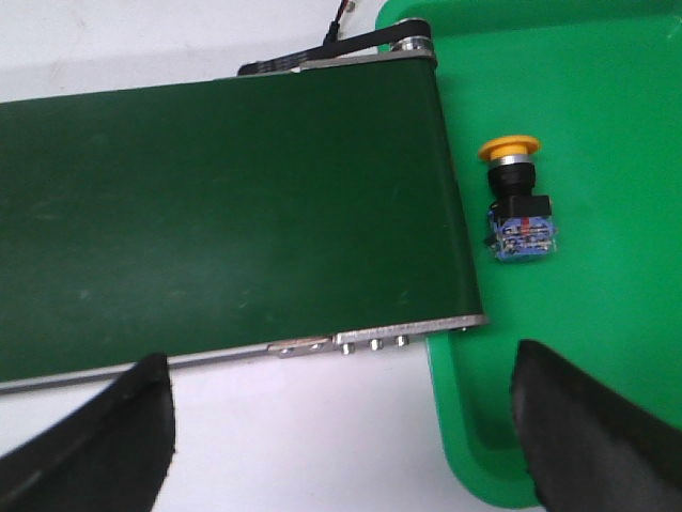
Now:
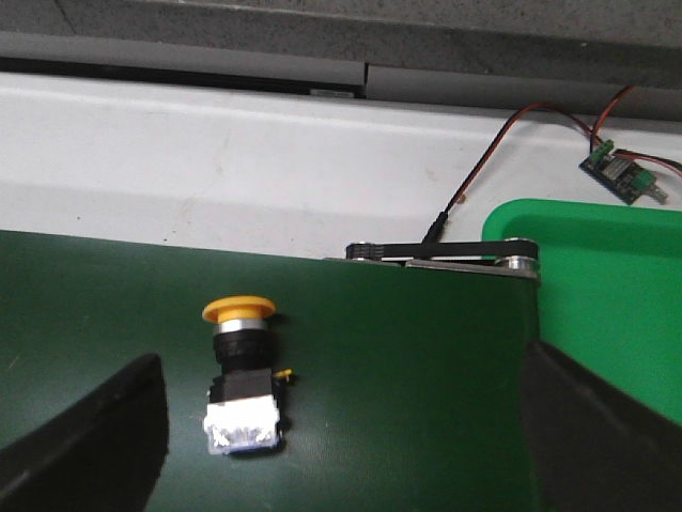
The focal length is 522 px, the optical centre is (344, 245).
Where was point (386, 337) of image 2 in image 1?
[294, 143]
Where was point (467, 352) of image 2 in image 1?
[376, 140]
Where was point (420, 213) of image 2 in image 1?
[311, 31]
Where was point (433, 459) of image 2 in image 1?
[360, 241]
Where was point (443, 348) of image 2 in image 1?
[352, 142]
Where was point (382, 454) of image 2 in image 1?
[312, 249]
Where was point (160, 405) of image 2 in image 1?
on the gripper
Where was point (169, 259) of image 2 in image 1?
[43, 112]
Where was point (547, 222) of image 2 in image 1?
[437, 9]
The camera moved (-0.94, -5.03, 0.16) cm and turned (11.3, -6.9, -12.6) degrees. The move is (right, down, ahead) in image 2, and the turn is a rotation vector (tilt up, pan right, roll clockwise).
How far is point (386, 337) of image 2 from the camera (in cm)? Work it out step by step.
Match in image 1: (294, 143)
Lens distortion: small
With the camera's turn undone = (294, 143) rotated by (-11.3, 6.9, 12.6) degrees = (369, 245)
Shift in y = 245 − 337 = -92 px
Pixels from centre = 245 − 245 = 0 px
Depth = (focal length × move down − pixels from centre × move ahead) / shift = (522 × (-5.03) − 0 × 0.16) / (-92) = (-2625.66 − 0) / (-92) = -2625.66 / (-92) = 28.5 cm
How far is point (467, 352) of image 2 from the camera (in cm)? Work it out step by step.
Match in image 1: (376, 140)
Lens distortion: small
With the camera's turn undone = (376, 140) rotated by (-11.3, 6.9, 12.6) degrees = (449, 259)
Shift in y = 259 − 352 = -93 px
Pixels from centre = 259 − 245 = 14 px
Depth = (focal length × move down − pixels from centre × move ahead) / shift = (522 × (-5.03) − 14 × 0.16) / (-93) = (-2625.66 − 2.24) / (-93) = -2627.9 / (-93) = 28.3 cm
